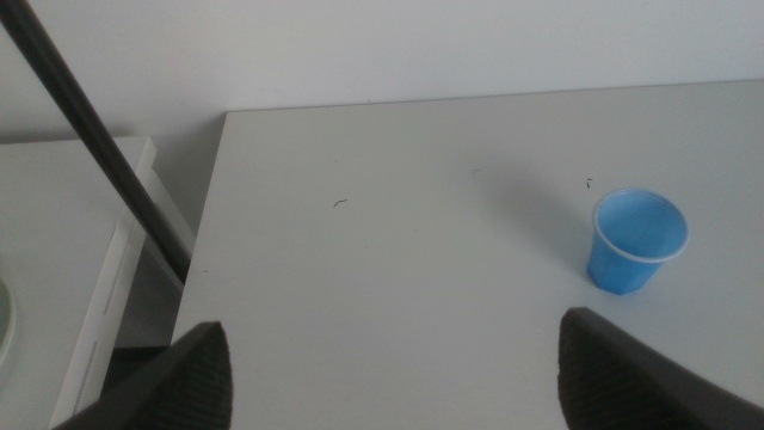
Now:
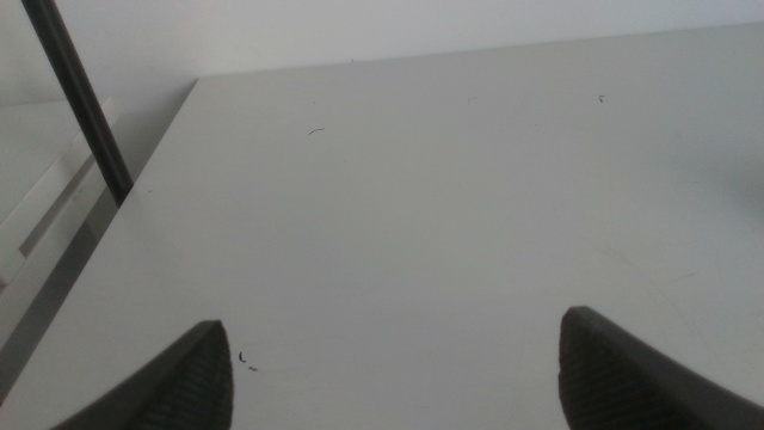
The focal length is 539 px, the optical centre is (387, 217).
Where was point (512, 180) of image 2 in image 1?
[507, 288]
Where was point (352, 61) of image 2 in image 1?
[370, 100]
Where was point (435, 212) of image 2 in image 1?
[443, 321]
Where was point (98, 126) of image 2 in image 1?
[161, 228]
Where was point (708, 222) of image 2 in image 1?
hidden
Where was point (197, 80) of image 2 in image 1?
[226, 114]
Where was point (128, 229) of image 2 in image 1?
[196, 320]
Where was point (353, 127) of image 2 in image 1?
[374, 201]
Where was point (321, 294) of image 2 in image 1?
[357, 408]
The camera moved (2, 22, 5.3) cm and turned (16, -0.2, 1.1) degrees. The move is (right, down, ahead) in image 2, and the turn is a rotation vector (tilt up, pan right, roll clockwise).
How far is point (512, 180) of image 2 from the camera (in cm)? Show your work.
Same point in image 1: (507, 288)
Lens distortion: small
Without the rotation = (507, 288) rotated by (-16, 0.2, -1.1) degrees = (522, 449)
Parallax in y = 449 − 180 = 269 px
Pixels from centre = 449 − 217 = 232 px
Depth = (focal length × move down − pixels from centre × move ahead) ÷ parallax = (539 × 22 − 232 × 5.3) ÷ 269 = (11858 − 1229.6) ÷ 269 = 10628.4 ÷ 269 = 39.5 cm
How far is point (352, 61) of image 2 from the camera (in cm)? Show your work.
Same point in image 1: (370, 100)
Lens distortion: small
Without the rotation = (370, 100) rotated by (-16, 0.2, -1.1) degrees = (371, 253)
Parallax in y = 253 − 61 = 192 px
Pixels from centre = 253 − 217 = 36 px
Depth = (focal length × move down − pixels from centre × move ahead) ÷ parallax = (539 × 22 − 36 × 5.3) ÷ 192 = (11858 − 190.8) ÷ 192 = 11667.2 ÷ 192 = 60.8 cm
